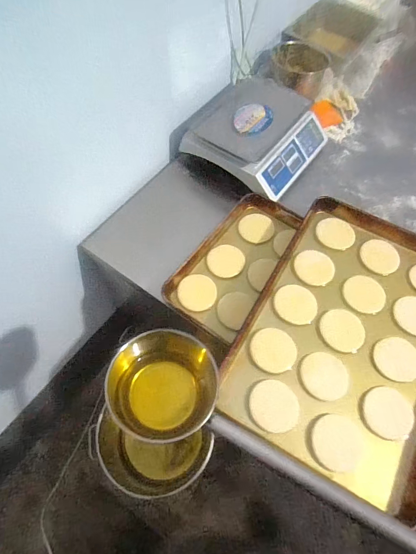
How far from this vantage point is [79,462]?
136.2cm

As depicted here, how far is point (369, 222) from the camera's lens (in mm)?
876

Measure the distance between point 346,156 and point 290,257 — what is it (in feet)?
1.653

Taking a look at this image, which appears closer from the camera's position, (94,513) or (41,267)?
(41,267)

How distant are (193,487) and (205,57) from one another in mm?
1478

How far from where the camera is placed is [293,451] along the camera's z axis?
62.6 centimetres

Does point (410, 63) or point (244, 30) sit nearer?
point (244, 30)

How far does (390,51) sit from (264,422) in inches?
61.25

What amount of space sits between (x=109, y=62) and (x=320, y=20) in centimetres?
106.8

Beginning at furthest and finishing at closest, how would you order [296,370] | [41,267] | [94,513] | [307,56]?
[94,513] → [307,56] → [41,267] → [296,370]

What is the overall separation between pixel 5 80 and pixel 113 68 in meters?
0.246

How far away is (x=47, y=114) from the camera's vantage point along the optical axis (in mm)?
834

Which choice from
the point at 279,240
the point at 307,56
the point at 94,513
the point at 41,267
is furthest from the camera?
the point at 94,513

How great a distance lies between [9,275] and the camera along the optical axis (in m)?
0.897

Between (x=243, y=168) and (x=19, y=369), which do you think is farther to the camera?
(x=19, y=369)

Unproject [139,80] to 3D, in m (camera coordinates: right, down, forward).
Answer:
(-0.176, -0.506, 0.879)

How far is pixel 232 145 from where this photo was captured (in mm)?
941

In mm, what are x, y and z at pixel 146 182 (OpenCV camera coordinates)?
(-190, -291, 1045)

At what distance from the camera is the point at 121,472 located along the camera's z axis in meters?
1.286

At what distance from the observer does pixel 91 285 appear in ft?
3.557

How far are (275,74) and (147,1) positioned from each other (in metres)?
0.560

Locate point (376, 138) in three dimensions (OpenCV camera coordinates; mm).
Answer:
(560, -461, 1145)

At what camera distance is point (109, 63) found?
0.833m
